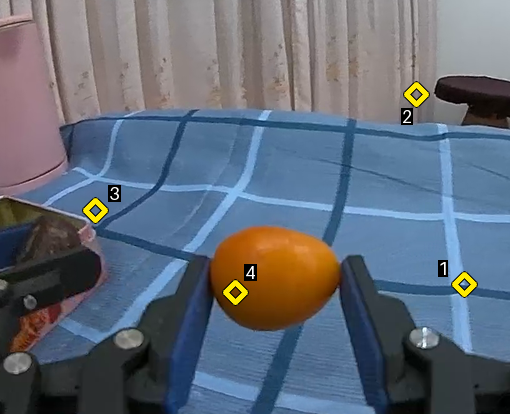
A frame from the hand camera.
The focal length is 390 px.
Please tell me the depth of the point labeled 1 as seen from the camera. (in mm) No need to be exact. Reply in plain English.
The depth is 240 mm.
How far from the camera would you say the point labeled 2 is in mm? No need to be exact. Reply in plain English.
2222 mm or so.
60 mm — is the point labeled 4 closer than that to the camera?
No
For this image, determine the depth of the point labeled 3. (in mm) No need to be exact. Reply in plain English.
Estimated at 391 mm.
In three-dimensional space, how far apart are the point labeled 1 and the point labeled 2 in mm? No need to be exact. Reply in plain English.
It comes to 2303 mm.
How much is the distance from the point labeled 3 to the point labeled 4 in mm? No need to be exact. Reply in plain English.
They're about 325 mm apart.
